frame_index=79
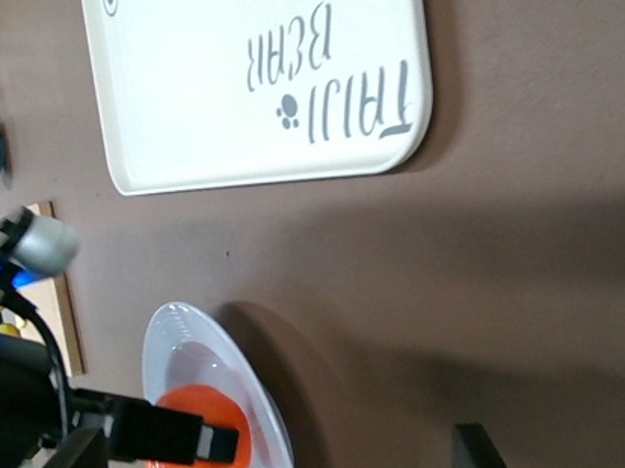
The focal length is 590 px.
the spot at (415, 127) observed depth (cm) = 24.5
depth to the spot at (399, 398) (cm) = 29.7
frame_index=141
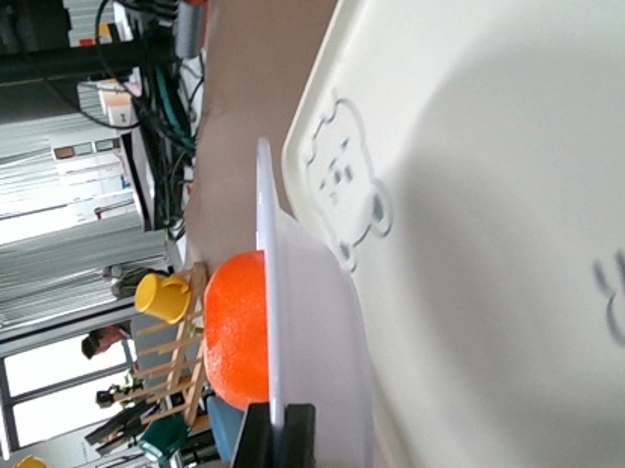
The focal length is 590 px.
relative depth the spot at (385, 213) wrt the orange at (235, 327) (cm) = 13.0
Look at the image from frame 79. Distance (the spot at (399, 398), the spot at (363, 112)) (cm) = 14.4
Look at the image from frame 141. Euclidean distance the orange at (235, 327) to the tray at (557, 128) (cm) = 13.7
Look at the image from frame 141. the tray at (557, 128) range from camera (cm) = 20.9
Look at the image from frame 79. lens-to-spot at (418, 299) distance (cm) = 27.4
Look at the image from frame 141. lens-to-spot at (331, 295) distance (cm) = 20.1
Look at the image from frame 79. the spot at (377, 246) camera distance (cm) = 29.0
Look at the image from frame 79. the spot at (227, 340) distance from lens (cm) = 36.3
